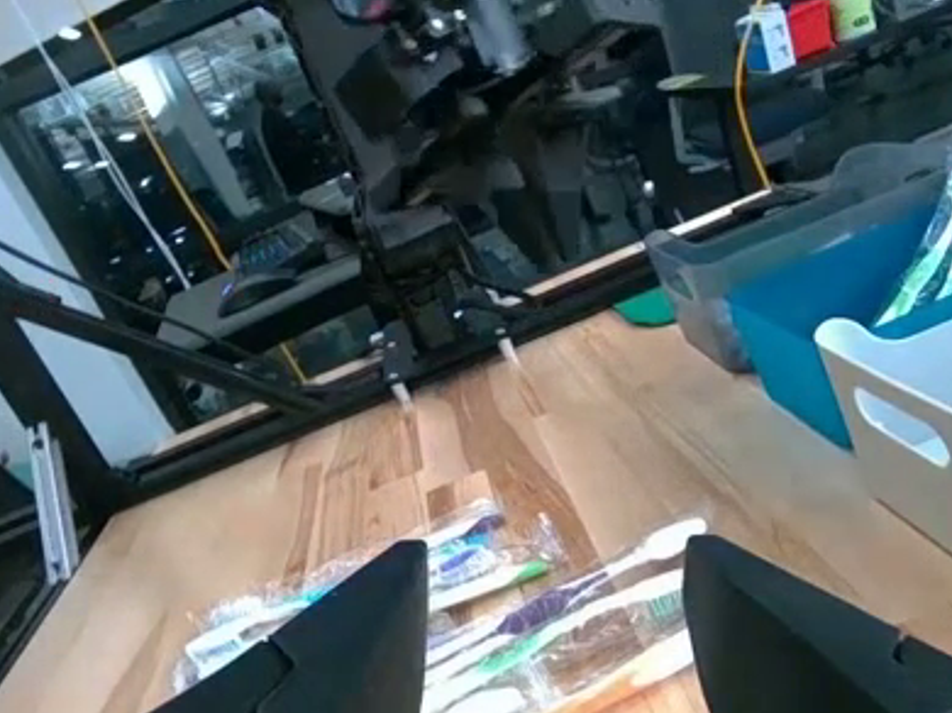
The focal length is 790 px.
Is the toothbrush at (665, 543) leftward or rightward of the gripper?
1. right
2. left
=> 1.
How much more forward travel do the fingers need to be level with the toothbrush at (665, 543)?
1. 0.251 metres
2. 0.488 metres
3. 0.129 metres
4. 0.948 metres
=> 1.
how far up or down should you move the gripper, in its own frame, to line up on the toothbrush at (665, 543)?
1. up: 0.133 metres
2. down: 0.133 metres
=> 2.
